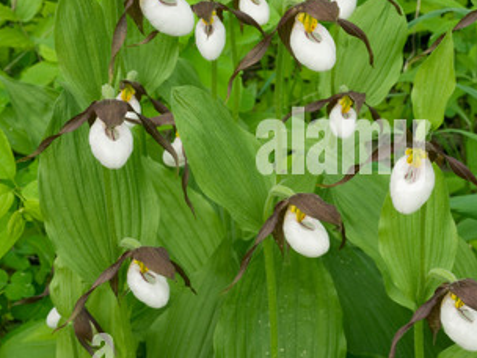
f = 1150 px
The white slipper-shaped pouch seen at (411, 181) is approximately 18 millimetres in width.
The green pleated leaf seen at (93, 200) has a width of 50 millimetres.
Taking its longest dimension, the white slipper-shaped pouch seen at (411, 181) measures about 27 millimetres.
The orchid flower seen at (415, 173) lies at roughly 477 millimetres from the camera.
